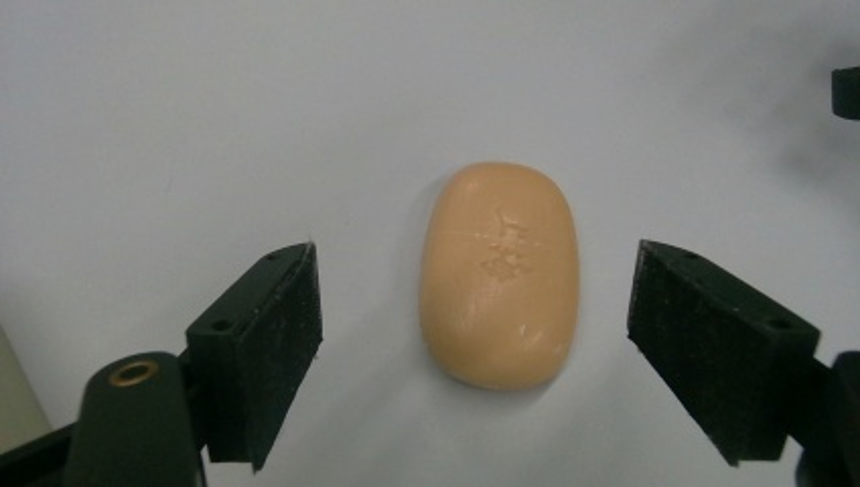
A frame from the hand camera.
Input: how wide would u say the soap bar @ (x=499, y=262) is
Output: The soap bar @ (x=499, y=262): about 5.4 cm.
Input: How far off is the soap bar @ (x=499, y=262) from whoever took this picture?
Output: Close to 15.3 cm.
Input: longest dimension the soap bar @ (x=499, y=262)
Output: Somewhere around 8.6 cm.
